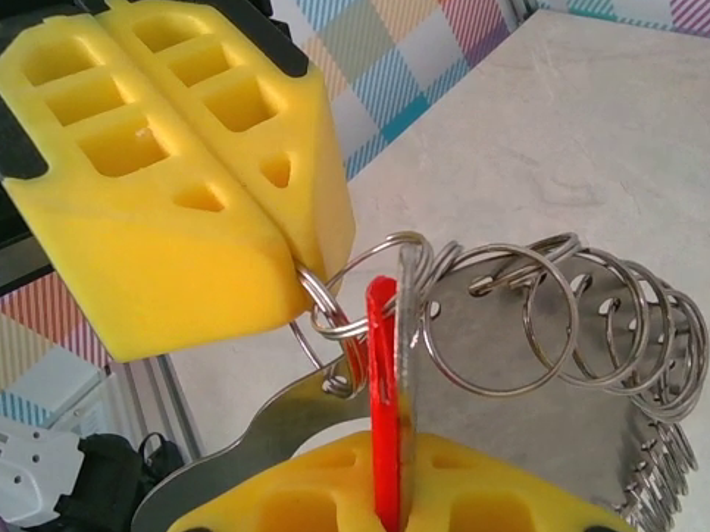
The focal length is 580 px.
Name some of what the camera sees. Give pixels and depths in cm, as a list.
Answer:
- key (384,393): 6.8 cm

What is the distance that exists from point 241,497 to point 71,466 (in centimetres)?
47.8

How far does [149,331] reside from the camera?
90mm

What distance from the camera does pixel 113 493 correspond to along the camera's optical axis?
0.497 meters

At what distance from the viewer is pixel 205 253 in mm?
78

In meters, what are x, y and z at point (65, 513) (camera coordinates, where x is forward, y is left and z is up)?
(0.462, 0.223, -0.191)

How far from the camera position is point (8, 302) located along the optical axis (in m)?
0.720

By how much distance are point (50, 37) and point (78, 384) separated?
814mm

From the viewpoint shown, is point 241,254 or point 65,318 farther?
point 65,318

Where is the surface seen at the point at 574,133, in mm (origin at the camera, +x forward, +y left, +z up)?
(621, -242, 147)

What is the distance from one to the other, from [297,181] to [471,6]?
2.791ft

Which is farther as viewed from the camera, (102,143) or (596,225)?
(596,225)

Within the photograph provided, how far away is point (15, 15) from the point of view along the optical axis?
112 mm

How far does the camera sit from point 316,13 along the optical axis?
72.8cm

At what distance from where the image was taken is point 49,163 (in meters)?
0.080

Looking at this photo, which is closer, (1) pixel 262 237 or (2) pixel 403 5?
(1) pixel 262 237

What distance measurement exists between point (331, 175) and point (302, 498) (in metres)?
0.047

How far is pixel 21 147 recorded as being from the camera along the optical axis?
8.2 cm
